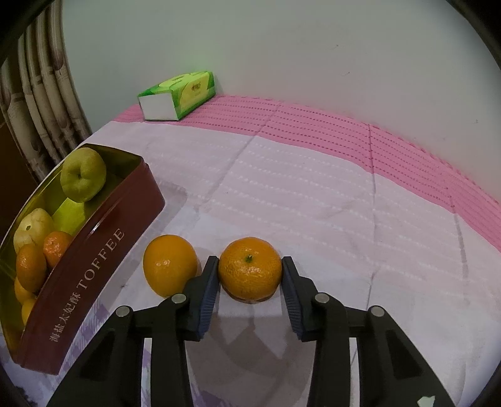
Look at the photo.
Query: Find the true width of the orange at [249, 270]. Round it.
Result: Approximately 0.04 meters.
Query: Which is further off, the orange at [249, 270] or the green pear at [91, 180]?
Result: The green pear is deeper.
Query: Judging from the image, how far is the green pear at [91, 180] from the orange at [249, 270]? Round it.
Result: ~0.20 meters
